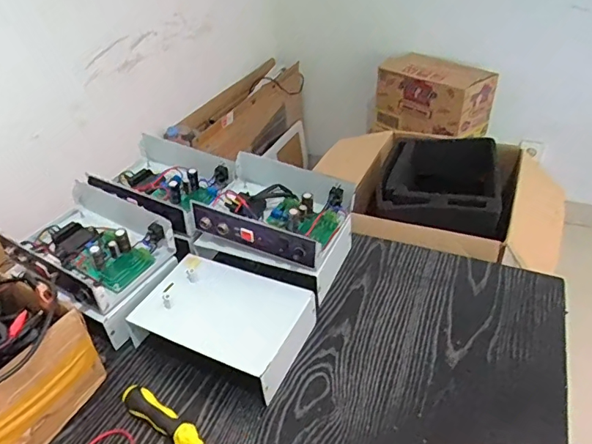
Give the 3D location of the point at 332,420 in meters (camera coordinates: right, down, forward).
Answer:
(0.041, 0.229, 0.557)

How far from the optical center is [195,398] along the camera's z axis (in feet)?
1.910

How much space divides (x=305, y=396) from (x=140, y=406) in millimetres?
195

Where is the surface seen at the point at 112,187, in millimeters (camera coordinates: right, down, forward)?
(-291, -55, 753)

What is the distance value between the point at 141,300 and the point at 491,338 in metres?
0.474

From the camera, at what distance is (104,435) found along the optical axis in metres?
0.549

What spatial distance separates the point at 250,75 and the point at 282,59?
0.200 metres

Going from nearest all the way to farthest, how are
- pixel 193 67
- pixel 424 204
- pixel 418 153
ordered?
pixel 424 204 < pixel 418 153 < pixel 193 67

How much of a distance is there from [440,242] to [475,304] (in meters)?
0.139

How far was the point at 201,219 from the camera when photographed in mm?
700

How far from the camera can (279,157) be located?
2204 mm

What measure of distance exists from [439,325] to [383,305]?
80 mm

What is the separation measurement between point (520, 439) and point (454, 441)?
0.075 meters

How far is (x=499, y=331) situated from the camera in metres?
0.644

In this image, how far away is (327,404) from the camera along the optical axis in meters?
0.571

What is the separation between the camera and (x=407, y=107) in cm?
185.0

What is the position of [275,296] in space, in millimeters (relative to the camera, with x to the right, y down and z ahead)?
(-27, 100, 647)

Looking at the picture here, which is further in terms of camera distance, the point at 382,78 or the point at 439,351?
the point at 382,78

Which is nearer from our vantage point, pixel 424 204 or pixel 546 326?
pixel 546 326

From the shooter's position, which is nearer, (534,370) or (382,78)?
(534,370)

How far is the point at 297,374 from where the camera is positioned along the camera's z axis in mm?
602

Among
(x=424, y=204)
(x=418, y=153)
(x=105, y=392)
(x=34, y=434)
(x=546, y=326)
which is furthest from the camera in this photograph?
(x=418, y=153)

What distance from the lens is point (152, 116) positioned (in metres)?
1.638
